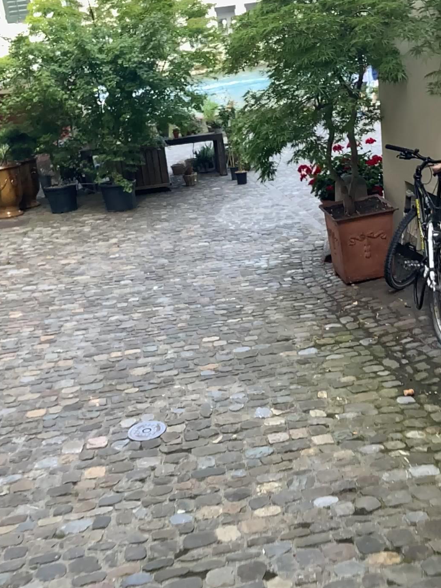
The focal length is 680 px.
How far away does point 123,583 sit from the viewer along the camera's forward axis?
7.88 feet

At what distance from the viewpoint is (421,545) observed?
2.40m

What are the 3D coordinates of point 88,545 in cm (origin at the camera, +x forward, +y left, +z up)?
(263, 49, -94)

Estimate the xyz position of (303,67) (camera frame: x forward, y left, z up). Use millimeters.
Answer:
(4395, -542, 1482)

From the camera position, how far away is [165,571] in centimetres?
244

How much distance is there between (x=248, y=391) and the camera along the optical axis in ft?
12.4

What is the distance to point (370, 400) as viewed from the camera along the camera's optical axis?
11.4 ft

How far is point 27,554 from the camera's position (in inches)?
104

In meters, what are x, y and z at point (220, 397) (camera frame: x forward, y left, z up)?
(3.73, 0.00, -0.56)

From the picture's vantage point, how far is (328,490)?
277 centimetres

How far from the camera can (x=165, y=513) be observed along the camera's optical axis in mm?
2768

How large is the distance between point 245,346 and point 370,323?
33.2 inches

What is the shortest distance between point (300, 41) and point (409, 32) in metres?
0.68

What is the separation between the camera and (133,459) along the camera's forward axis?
320cm
